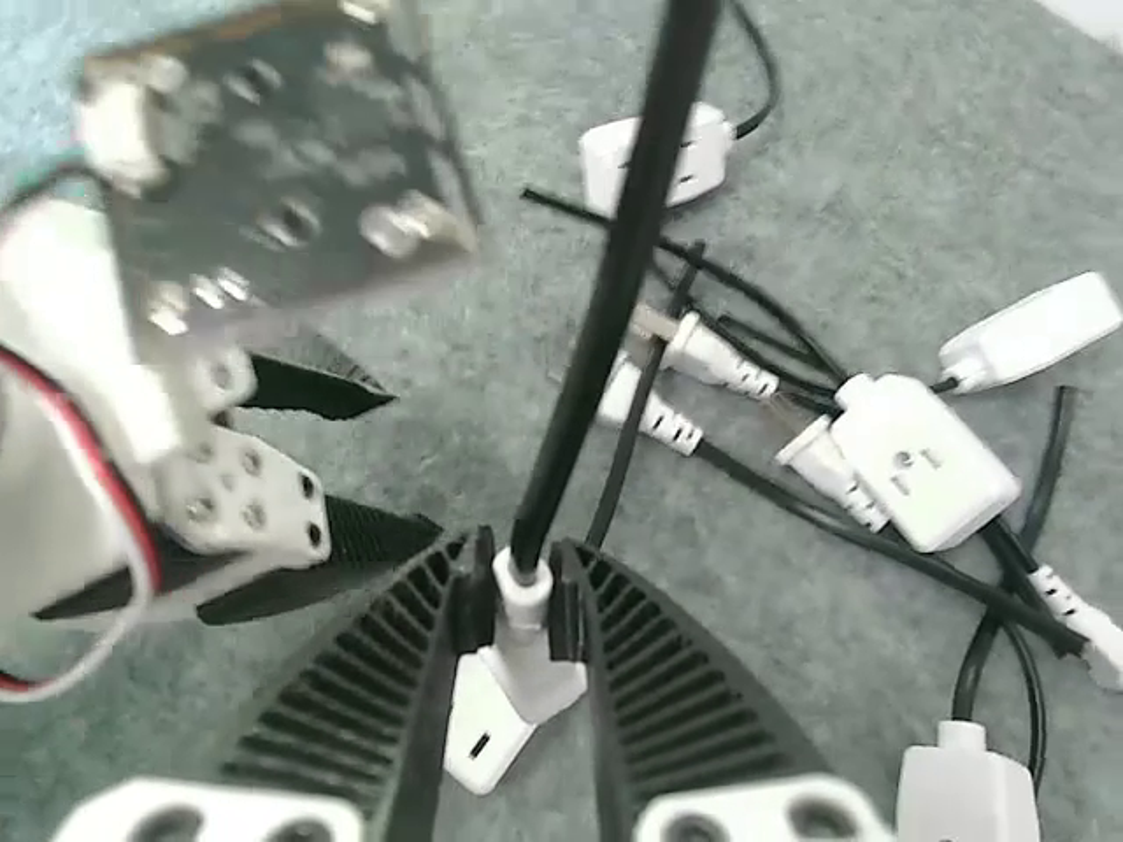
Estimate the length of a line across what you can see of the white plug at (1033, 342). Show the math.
True span ≈ 2.3 cm
Endpoints: (1014, 303), (1046, 368)
Span in pixels = √((1046 - 1014)² + (368 - 303)²) = 72 px
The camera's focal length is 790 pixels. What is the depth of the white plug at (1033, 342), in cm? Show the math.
Distance from the camera = focal length × true span / span in pixels = 790 × 2.3 / 72 = 25.2 cm
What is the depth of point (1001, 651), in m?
0.236
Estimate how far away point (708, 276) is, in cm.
27.3
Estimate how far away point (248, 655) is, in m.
0.216
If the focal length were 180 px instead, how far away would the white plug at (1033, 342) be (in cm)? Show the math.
Distance from the camera = focal length × true span / span in pixels = 180 × 2.3 / 72 = 5.7 cm
